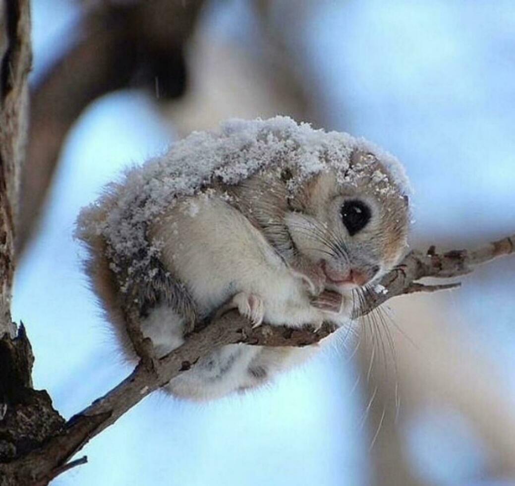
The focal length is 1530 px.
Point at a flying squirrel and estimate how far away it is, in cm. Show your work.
Location: (246, 240)
Endpoints: (96, 291), (408, 186)
Apparent size = sqrt((408 - 96)^2 + (291 - 186)^2) = 329 px
Physical size ≈ 11.8 cm
Depth = focal length * physical size / apparent size = 1530 * 11.8 / 329 = 54.9 cm
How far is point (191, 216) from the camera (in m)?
0.527
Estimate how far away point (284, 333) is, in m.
0.524
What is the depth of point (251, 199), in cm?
55.0
